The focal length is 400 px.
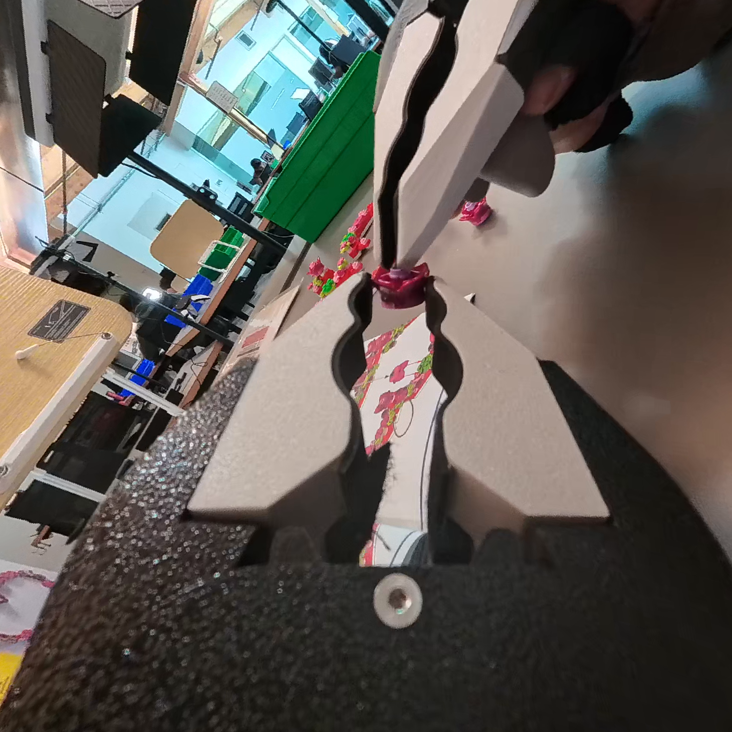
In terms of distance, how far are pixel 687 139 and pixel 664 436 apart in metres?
0.13

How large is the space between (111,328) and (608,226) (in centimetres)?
63.5

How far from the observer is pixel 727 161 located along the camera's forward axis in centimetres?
13.1

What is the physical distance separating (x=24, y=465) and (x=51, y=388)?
9.9cm

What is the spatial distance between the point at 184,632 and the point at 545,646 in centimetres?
4.2

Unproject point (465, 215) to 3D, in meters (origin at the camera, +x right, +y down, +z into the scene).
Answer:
(0.065, -0.099, 0.248)

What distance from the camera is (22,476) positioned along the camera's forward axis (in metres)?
0.47

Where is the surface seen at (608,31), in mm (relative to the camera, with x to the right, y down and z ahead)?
(74, -102, 107)

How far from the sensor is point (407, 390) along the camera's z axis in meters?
0.22

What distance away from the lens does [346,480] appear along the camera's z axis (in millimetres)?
74

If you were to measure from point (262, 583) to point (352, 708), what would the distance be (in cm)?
1.7

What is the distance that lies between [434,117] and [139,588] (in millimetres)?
133

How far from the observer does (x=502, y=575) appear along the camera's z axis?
0.06 metres

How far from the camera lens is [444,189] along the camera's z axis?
118 mm

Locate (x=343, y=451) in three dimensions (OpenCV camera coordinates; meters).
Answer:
(-0.004, 0.015, 0.076)

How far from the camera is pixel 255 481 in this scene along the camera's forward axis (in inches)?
2.83

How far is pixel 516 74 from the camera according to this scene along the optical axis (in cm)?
10.5

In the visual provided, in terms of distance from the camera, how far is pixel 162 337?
2.81 m
